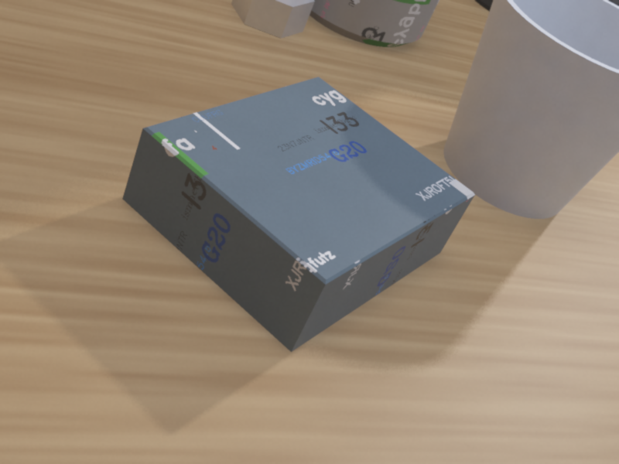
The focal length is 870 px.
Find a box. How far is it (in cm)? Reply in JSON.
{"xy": [294, 203], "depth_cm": 25.8}
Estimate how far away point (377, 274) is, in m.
0.270
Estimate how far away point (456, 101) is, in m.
0.425
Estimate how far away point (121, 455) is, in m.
0.207
